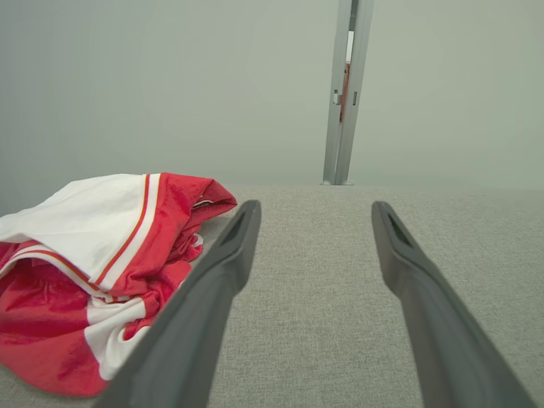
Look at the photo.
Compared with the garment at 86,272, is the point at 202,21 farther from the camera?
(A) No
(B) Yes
B

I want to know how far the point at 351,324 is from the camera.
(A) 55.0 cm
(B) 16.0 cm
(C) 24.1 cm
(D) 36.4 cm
C

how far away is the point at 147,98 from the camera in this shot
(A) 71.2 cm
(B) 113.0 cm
A

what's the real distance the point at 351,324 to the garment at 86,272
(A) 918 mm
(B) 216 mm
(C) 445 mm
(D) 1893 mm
B

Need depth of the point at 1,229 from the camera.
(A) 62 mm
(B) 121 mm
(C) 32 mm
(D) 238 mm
D

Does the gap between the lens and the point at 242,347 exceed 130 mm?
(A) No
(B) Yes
B

